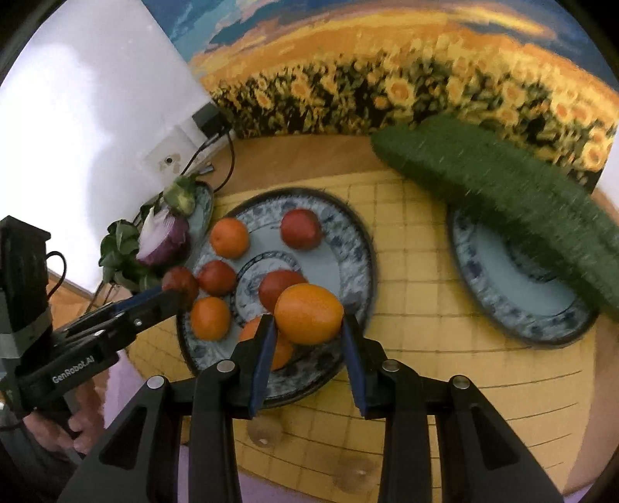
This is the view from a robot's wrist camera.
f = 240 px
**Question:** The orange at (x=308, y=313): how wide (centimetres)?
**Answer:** 3.3 cm

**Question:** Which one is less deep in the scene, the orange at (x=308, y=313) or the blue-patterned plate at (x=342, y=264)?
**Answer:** The orange

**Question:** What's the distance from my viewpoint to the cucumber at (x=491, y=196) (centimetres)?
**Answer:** 9.8 cm

